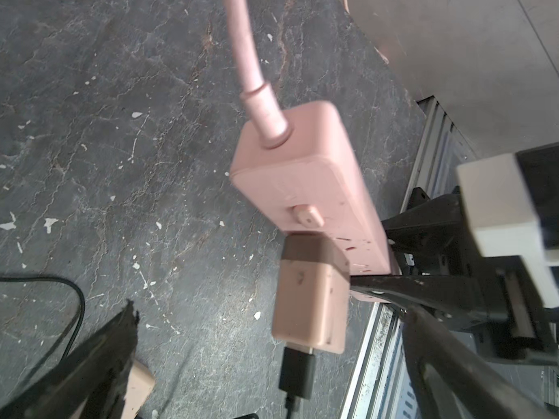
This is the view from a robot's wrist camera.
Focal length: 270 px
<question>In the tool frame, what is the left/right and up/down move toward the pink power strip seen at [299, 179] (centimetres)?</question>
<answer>right 1.1 and up 4.1</answer>
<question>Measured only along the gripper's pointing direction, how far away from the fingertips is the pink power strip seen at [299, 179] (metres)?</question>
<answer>0.025</answer>
